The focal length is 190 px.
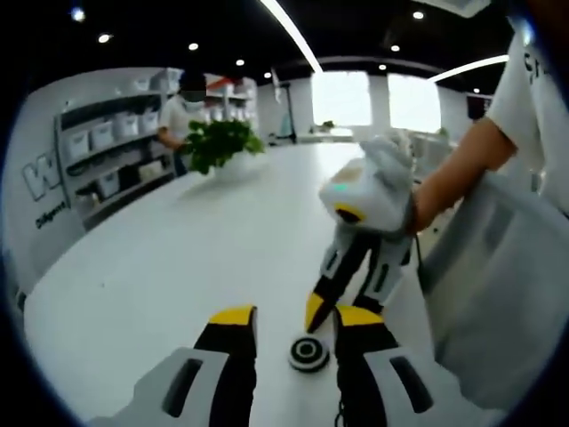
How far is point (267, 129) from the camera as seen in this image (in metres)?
4.782

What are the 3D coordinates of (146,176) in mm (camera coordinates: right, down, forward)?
(-1767, -510, 1788)

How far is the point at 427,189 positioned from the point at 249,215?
1.303 feet

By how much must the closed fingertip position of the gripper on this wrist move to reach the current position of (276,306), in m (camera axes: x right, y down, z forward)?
(-0.021, 0.057, 0.113)

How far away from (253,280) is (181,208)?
1.502ft

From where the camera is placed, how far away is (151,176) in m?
1.847

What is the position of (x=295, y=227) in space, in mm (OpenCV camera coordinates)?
(11, 19, 401)

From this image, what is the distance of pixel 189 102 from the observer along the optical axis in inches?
43.69

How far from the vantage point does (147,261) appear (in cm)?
32.2

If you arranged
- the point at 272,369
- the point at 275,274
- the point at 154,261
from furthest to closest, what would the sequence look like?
the point at 154,261
the point at 275,274
the point at 272,369

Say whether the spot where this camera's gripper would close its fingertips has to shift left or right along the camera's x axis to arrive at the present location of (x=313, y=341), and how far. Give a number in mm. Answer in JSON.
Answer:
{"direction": "right", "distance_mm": 20}

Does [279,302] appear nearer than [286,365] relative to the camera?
No

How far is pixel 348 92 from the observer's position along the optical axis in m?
3.966

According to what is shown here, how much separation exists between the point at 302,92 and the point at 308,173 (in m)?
4.825

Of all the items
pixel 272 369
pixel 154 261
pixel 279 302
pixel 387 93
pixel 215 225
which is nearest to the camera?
pixel 272 369

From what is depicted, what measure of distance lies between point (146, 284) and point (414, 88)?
585.4 centimetres

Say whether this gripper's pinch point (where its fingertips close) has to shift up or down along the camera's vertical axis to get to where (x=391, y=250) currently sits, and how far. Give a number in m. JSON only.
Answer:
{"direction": "up", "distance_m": 0.029}

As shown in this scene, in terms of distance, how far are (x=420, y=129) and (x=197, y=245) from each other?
18.206 feet

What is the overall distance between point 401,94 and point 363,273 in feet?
17.799

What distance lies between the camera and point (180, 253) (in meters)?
0.349

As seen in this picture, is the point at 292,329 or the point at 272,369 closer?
the point at 272,369

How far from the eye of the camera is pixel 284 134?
6.248 ft

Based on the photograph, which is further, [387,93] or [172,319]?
[387,93]

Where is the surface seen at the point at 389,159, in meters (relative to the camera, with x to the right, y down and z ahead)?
(0.074, -0.043, 0.121)

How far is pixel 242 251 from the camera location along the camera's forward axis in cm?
34.2

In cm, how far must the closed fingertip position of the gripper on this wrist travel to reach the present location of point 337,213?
8.3

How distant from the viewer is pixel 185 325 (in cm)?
19.7
